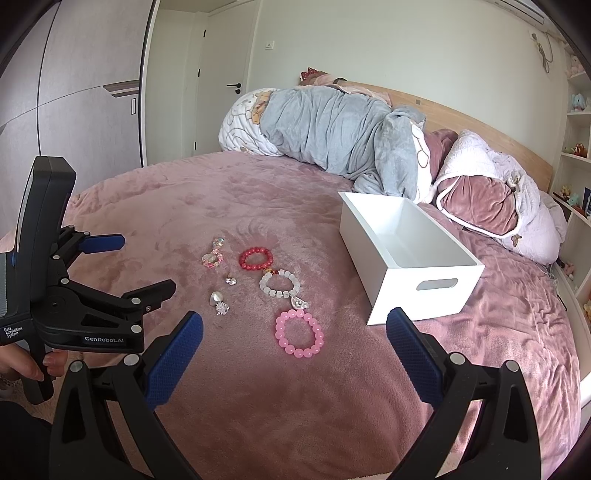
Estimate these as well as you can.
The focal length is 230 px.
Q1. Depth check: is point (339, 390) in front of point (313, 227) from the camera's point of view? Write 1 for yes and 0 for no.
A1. 1

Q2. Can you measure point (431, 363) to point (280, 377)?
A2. 21.3 cm

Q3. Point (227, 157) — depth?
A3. 94.7 cm

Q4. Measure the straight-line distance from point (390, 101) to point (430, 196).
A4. 69.2 cm

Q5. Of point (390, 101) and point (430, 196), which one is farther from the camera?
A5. point (390, 101)

